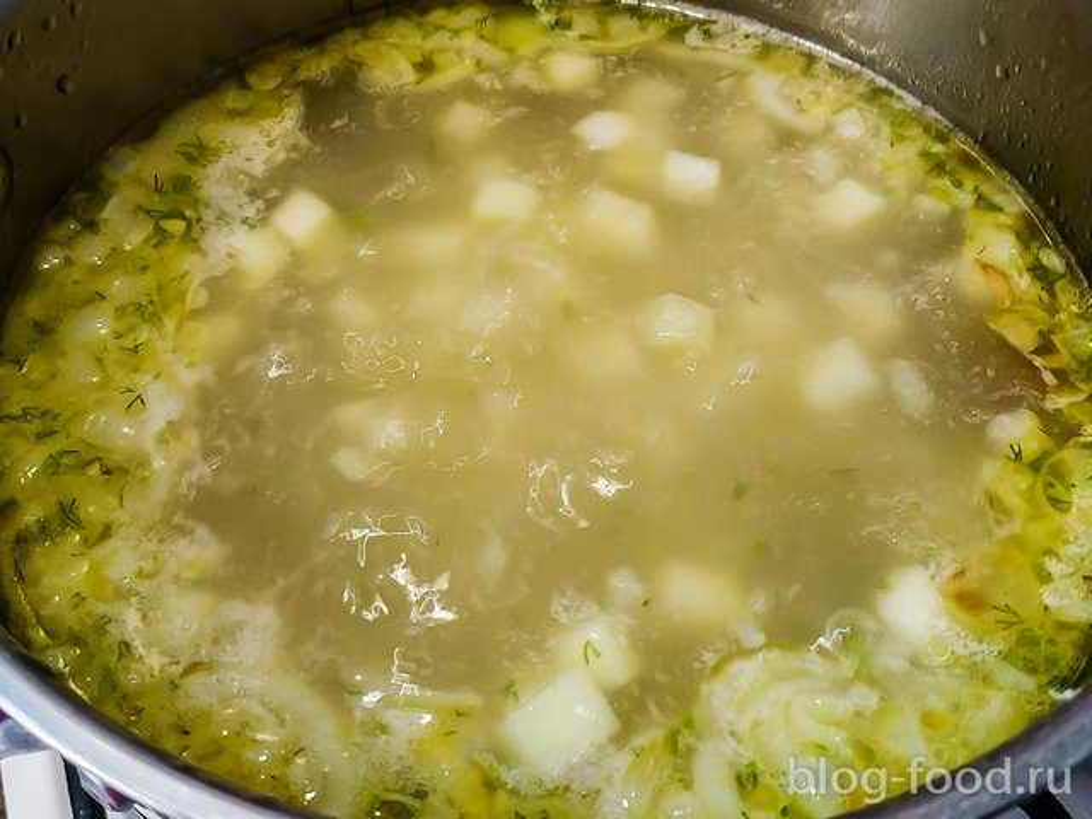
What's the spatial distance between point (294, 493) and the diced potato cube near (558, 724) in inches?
About 3.0 in.
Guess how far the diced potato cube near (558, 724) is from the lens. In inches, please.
Close to 12.7 in.
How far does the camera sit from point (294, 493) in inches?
Estimated at 14.0 in.
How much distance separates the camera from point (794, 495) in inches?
Maybe 14.2 in.
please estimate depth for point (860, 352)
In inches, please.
Roughly 15.2 in from the viewpoint.
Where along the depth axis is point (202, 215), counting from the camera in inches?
About 15.7 in.
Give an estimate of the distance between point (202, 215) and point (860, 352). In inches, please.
5.9 in or so.
